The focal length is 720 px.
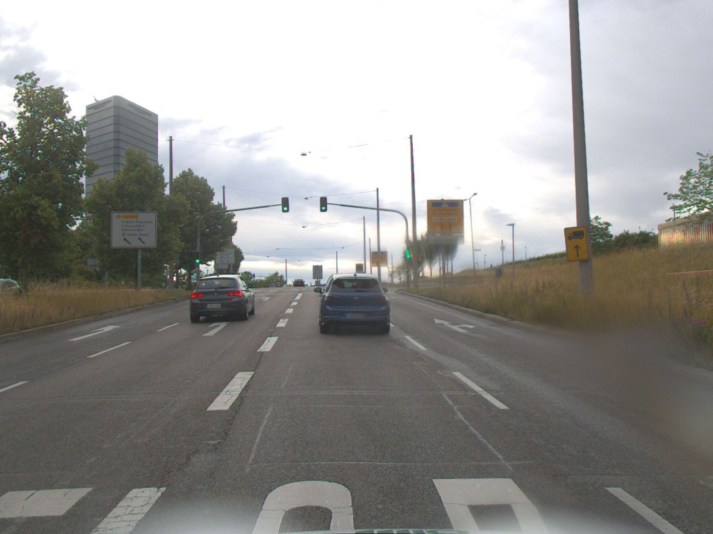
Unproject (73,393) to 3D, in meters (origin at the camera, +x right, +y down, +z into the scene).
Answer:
(-3.83, 1.63, 9.86)

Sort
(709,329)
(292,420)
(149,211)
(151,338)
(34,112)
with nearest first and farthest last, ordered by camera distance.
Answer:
(292,420) → (709,329) → (151,338) → (34,112) → (149,211)

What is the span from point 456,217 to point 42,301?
21.5 meters

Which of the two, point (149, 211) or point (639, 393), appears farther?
point (149, 211)

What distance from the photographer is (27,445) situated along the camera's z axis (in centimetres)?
671

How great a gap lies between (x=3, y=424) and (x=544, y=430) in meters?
5.71

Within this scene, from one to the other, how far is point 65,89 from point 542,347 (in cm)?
2108

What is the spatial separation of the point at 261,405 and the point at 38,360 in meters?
7.70

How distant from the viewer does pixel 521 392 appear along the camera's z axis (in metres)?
9.20

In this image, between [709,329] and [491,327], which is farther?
[491,327]

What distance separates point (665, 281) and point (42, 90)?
24399mm

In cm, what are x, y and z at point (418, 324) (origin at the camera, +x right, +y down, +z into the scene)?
(175, 157, 2041)

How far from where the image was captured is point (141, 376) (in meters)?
11.1

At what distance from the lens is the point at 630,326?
14.2m

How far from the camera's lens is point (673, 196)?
29.8 meters

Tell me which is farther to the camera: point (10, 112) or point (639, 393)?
point (10, 112)

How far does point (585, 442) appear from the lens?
21.5 ft

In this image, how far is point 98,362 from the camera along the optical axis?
1325 centimetres

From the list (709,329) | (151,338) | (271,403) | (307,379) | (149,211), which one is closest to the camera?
(271,403)

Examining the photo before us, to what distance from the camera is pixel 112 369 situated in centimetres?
1225

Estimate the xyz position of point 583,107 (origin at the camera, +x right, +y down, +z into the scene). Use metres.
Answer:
(6.44, -4.31, 20.23)

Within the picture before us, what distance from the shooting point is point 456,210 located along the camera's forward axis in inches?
1543

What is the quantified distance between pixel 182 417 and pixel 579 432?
411 centimetres
